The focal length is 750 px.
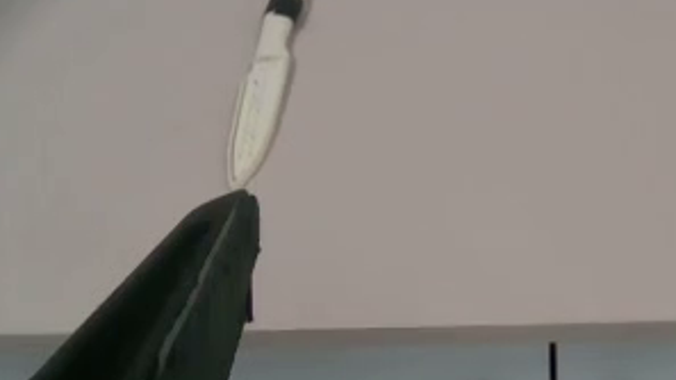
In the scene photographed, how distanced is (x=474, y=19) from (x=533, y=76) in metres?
0.076

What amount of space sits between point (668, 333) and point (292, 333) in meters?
0.186

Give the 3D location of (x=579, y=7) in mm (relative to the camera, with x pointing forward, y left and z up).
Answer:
(506, -168, 128)

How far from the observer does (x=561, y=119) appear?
43.7 centimetres

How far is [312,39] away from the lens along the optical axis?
1.767ft

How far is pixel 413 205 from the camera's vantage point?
16.40 inches

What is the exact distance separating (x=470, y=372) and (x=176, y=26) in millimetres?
338

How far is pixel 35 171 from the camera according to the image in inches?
19.61

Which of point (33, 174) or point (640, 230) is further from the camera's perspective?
point (33, 174)

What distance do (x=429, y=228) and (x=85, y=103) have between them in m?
0.261

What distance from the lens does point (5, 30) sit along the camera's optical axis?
617mm

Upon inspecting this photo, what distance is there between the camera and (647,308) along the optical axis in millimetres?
337

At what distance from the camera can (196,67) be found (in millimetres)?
542

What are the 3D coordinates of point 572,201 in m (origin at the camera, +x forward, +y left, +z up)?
(0.393, -0.128, -0.006)

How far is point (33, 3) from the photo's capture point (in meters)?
0.640

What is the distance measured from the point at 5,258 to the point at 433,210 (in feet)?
0.780

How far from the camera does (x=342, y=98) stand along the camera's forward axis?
1.608 feet

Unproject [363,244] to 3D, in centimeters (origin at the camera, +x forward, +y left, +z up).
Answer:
(40.6, -1.5, -3.0)

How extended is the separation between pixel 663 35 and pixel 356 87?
0.676ft

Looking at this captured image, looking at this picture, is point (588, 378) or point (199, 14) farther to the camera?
point (199, 14)
